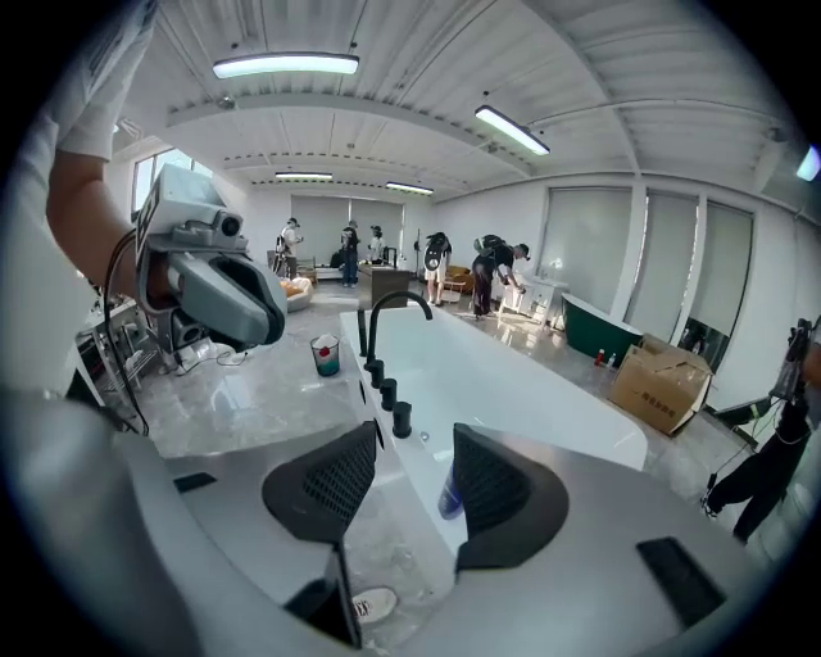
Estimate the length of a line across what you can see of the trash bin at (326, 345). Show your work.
Physical span ≈ 33.4 cm
Opposite edges: (324, 335), (326, 375)
Span in the image = √((326 − 324)² + (375 − 335)²) = 40 px
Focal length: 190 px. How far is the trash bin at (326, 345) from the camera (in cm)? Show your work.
Depth = focal length × physical span / span in the image = 190 × 33.4 / 40 = 158.7 cm
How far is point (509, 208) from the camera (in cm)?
357.2
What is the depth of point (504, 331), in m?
2.816
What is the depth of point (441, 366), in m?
1.412
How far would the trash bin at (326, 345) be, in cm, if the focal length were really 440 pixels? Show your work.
Depth = focal length × physical span / span in the image = 440 × 33.4 / 40 = 367.4 cm
